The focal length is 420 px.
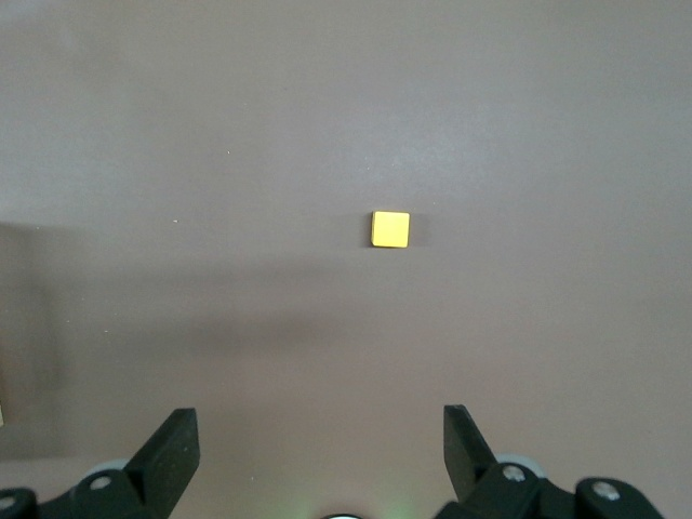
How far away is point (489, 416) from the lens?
27.56 inches

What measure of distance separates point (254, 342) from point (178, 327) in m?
0.126

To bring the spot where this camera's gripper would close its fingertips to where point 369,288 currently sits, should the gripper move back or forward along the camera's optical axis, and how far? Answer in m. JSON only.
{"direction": "forward", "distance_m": 0.508}

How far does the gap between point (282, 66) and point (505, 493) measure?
646 millimetres

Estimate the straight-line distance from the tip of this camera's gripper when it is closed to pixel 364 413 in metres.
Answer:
0.573

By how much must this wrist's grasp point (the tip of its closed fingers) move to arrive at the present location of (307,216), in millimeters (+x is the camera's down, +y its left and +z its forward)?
(-129, 54, 493)

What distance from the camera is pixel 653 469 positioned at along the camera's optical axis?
0.711m

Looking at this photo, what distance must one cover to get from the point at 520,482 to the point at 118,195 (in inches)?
27.64

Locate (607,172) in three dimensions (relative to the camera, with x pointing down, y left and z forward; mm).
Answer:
(-138, -401, 644)

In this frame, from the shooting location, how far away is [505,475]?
0.105 m

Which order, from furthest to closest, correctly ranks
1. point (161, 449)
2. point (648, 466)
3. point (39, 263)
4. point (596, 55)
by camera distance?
1. point (648, 466)
2. point (39, 263)
3. point (596, 55)
4. point (161, 449)

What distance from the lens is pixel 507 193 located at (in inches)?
25.58

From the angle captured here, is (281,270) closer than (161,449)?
No

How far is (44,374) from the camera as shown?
2.272ft

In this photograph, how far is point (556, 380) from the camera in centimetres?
69.1

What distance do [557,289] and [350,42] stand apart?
50.0cm

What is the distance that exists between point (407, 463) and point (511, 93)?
623 millimetres

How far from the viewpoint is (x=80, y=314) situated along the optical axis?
678 millimetres

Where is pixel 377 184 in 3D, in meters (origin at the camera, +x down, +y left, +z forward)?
(-0.119, -0.045, 0.649)

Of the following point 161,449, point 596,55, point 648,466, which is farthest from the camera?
point 648,466

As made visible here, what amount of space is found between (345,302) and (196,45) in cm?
45.1

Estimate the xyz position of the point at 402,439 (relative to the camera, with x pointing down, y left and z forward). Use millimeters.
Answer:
(302, -92, 707)

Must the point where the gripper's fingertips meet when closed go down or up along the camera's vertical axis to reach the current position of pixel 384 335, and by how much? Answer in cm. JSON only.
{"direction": "down", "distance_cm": 6.2}

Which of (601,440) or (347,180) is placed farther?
(601,440)

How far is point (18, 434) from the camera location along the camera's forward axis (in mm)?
706

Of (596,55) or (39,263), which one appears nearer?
(596,55)

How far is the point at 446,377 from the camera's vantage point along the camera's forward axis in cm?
69.2
